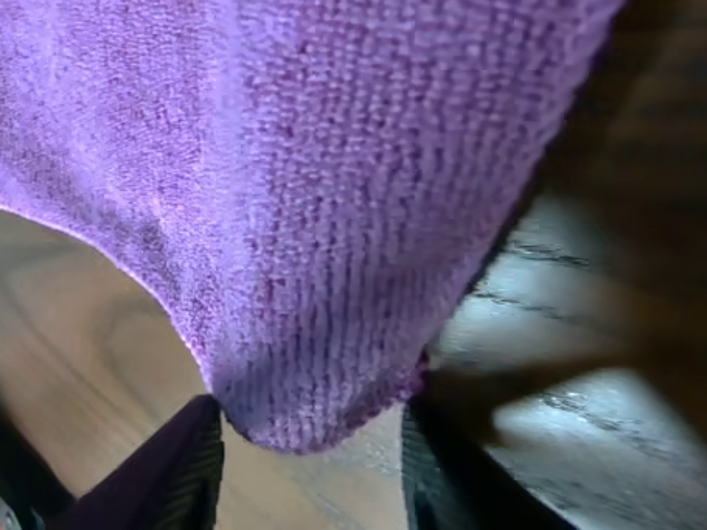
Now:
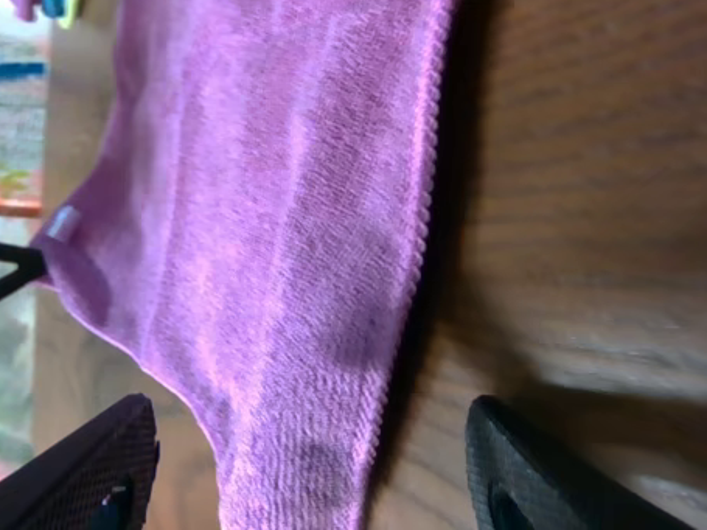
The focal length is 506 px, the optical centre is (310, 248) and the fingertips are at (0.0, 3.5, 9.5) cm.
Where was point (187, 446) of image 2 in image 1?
[95, 292]
